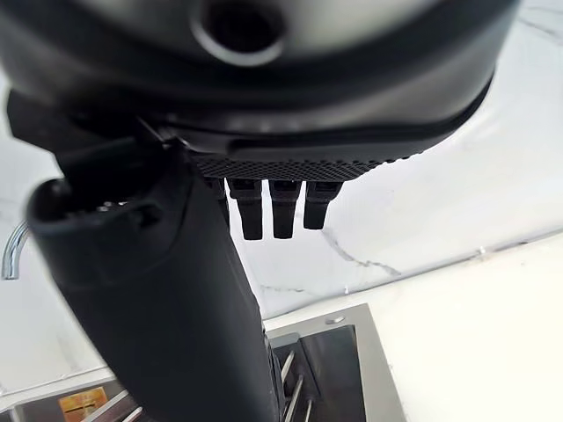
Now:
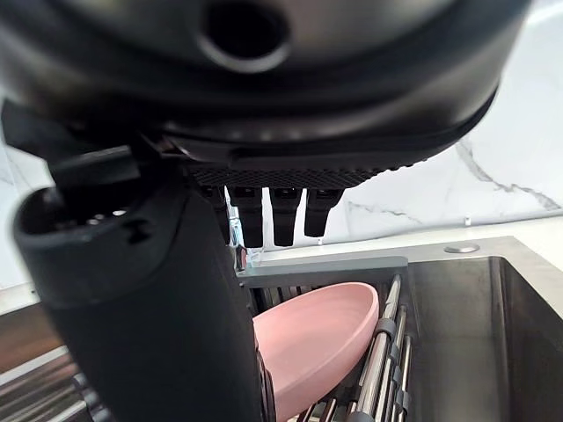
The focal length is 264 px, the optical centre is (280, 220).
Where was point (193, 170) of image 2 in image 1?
on the gripper
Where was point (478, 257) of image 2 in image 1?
[342, 326]
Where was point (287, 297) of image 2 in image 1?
hidden
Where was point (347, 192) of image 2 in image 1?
[258, 277]
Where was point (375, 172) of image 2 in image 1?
on the gripper
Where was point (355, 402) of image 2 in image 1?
out of view
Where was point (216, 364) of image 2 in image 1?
on the gripper
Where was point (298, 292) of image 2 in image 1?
hidden
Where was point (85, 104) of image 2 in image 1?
on the gripper
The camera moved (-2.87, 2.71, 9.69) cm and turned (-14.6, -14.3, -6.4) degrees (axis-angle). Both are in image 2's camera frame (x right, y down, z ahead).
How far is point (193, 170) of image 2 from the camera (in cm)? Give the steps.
Same point in image 1: it moves with the camera, so can't triangulate
Depth by eye: about 6.7 cm
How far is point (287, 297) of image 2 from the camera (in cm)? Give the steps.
Same point in image 1: hidden, so can't triangulate
Depth by eye: about 35.7 cm
